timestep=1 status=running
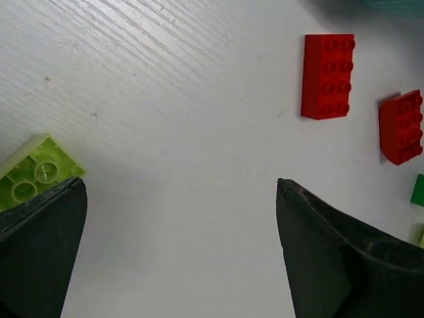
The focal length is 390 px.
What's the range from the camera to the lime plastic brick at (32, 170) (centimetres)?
That's 20.3 centimeters.

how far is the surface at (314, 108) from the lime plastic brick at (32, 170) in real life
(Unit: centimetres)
I'd say 20.3 centimeters.

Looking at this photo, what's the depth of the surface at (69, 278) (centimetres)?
Estimated at 12.7 centimeters.

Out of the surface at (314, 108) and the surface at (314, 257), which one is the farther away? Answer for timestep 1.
The surface at (314, 108) is further away.

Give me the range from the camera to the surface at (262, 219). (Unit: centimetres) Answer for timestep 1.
32.0 centimeters or so.

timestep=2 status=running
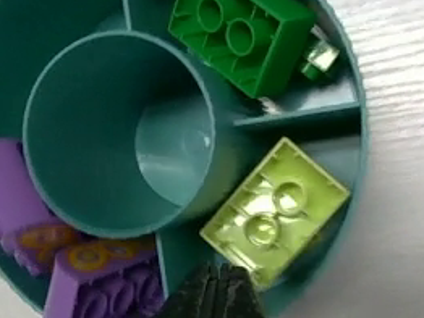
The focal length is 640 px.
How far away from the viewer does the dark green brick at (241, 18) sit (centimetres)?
Around 22.6 centimeters.

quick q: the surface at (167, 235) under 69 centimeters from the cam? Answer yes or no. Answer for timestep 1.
Yes

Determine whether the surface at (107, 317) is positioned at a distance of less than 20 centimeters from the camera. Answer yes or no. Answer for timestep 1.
No

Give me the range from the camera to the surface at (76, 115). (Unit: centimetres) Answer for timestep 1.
Roughly 22.6 centimeters from the viewpoint.

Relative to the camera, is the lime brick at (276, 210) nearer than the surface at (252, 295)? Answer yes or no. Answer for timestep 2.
No

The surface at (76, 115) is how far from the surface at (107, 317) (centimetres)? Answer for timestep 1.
It's about 14.8 centimeters.

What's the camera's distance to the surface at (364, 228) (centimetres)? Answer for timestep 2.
Depth: 29.0 centimeters.

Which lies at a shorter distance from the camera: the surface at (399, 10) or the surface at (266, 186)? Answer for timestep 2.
The surface at (266, 186) is the nearer one.

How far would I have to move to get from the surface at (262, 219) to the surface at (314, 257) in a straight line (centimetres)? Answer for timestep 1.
Just about 21.9 centimeters.

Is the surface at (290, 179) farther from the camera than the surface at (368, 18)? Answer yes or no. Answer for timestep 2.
No

